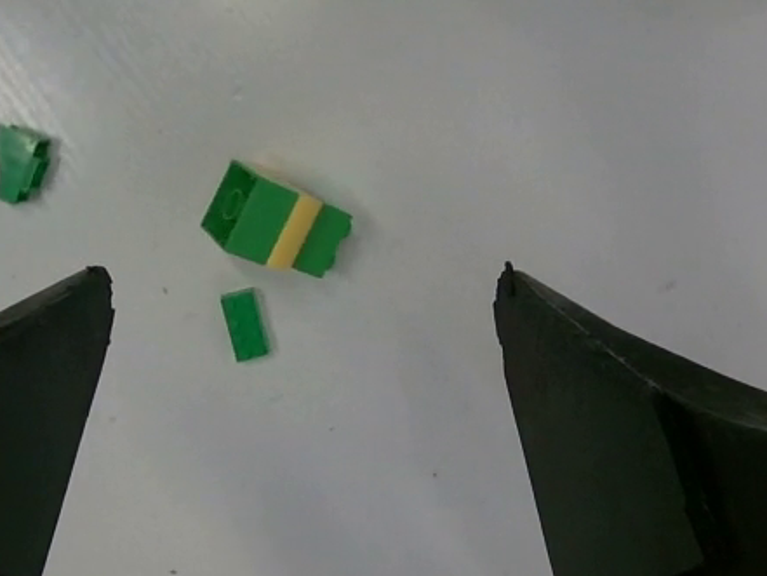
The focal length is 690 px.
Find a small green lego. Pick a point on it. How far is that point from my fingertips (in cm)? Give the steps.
Where the fingertips would meet: at (300, 283), depth: about 14.9 cm
Small green lego: at (23, 157), depth: about 30.4 cm
Forward = object depth - fingertip depth = 30.4 - 14.9 = 15.5 cm
Right of the fingertips: about -12.9 cm
Down from the fingertips: about -3.7 cm
Distance = sqrt(forward^2 + right^2 + down^2) = sqrt(15.5^2 + (-12.9)^2 + (-3.7)^2) = 20.5 cm
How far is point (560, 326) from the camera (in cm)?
10.7
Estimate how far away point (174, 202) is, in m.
0.325
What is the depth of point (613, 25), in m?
0.332
